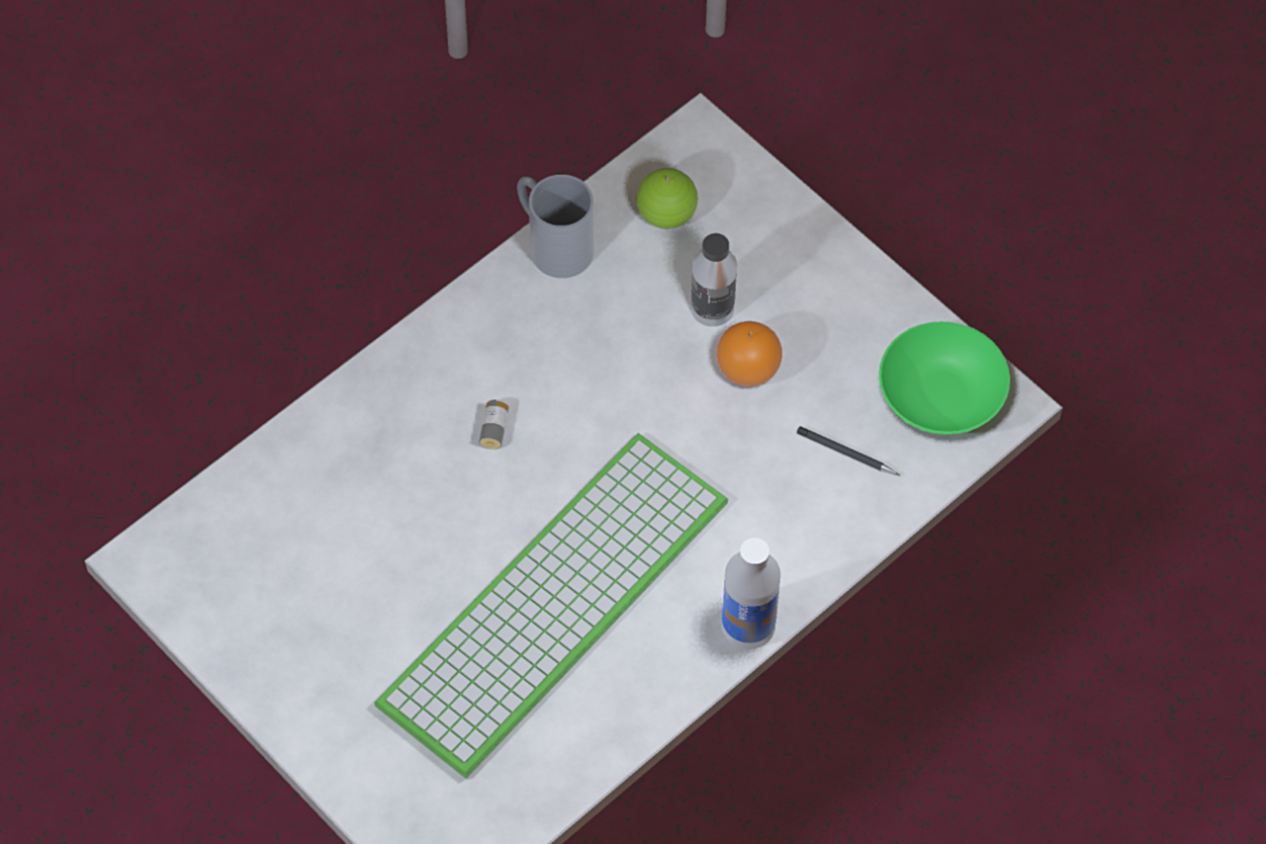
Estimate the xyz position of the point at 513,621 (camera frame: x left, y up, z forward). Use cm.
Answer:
(12.8, -21.4, 346.7)

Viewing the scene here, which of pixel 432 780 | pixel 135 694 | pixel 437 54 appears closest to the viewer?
pixel 432 780

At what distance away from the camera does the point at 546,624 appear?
11.370 ft

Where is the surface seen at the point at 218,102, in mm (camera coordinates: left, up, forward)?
(603, 465, 4689)

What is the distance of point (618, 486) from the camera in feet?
11.65

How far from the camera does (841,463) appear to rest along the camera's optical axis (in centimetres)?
358.7

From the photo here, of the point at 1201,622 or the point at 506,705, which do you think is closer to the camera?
the point at 506,705

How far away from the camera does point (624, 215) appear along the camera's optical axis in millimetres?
3750

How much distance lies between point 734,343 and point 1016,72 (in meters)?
1.29

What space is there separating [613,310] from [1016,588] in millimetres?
885

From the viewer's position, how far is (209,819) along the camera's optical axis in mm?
4126

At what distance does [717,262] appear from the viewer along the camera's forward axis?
3.58 meters

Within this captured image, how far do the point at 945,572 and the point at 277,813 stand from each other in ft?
3.08

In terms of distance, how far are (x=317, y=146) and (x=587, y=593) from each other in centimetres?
136.5

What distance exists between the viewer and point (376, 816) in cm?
337.1

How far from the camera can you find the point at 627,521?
3.53 metres

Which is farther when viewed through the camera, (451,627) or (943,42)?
(943,42)
